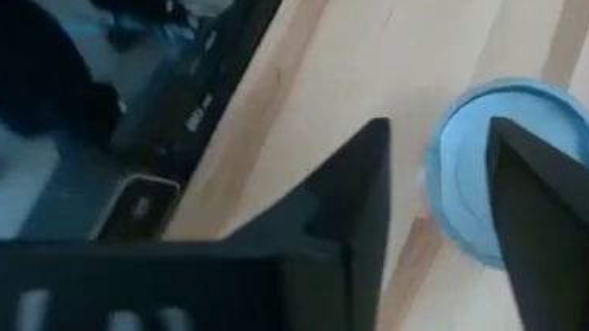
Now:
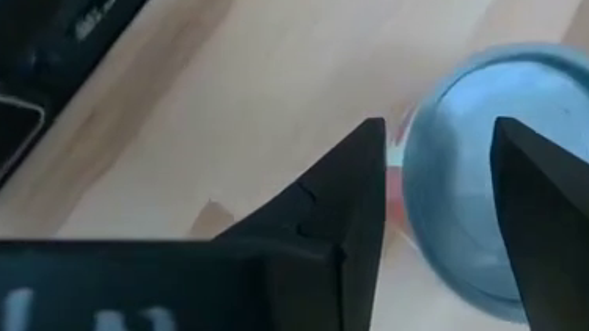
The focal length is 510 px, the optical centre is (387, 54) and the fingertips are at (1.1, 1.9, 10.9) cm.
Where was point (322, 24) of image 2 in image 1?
[360, 83]
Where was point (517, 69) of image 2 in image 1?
[500, 98]
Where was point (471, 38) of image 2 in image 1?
[474, 73]
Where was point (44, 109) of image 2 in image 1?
[178, 183]
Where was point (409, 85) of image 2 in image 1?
[430, 117]
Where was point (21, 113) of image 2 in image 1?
[166, 188]
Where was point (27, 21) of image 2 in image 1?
[162, 123]
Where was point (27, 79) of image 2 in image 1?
[165, 164]
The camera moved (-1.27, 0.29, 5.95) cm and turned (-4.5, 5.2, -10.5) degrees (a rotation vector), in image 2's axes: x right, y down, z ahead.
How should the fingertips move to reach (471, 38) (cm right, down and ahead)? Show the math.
Match in image 1: (474, 73)
Lens distortion: small
Corrected for the turn = (474, 73) rotated by (4.5, -5.2, 10.5) degrees = (426, 44)
Disparity in x = 426 − 471 = -45 px
Pixels from centre = 426 − 387 = 39 px
Depth = (focal length × move right − pixels from centre × move ahead) / disparity = (510 × (-1.27) − 39 × 5.95) / (-45) = (-647.7 − 232.05) / (-45) = -879.75 / (-45) = 19.6 cm
Right of the camera = (x − centre x) × depth / focal length = (471 − 387) × 19.6 / 510 = 3.2 cm
Down from the camera = (y − centre y) × depth / focal length = (38 − 54) × 19.6 / 510 = -0.6 cm
From the fingertips = (right, down, depth) − fingertips = (3.2, -0.6, 19.6) − (1.1, 1.9, 10.9) = (2.1, -2.5, 8.7) cm
Between the fingers? no
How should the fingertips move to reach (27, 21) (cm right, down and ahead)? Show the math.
Match in image 1: (162, 123)
Lens distortion: small
Corrected for the turn = (162, 123) rotated by (4.5, -5.2, 10.5) degrees = (100, 37)
Disparity in x = 100 − 27 = 73 px
Pixels from centre = 100 − 387 = -287 px
Depth = (focal length × move right − pixels from centre × move ahead) / disparity = (510 × (-1.27) − (-287) × 5.95) / 73 = (-647.7 − (-1707.65)) / 73 = 1059.95 / 73 = 14.5 cm
Right of the camera ≈ -10.4 cm
Down from the camera ≈ -1.0 cm
From the fingertips = (right, down, depth) − fingertips = (-10.4, -1.0, 14.5) − (1.1, 1.9, 10.9) = (-11.5, -2.9, 3.6) cm
Between the fingers? no
